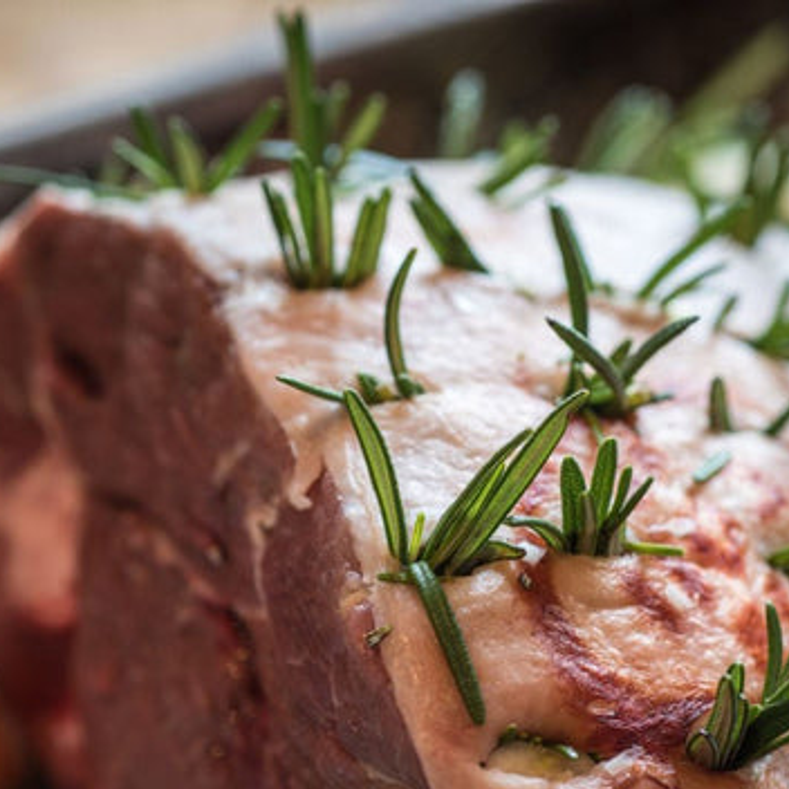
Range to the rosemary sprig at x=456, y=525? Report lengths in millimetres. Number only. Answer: 307
